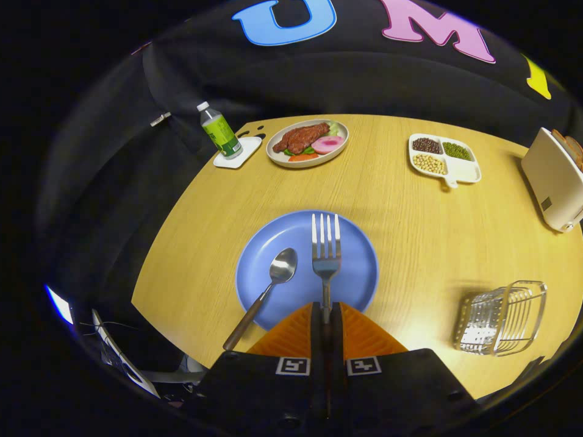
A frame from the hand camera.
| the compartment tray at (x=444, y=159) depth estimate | 0.308 m |
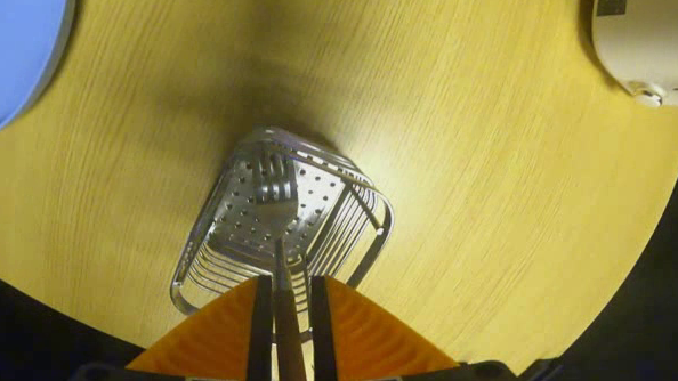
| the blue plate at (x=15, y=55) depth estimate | 0.190 m |
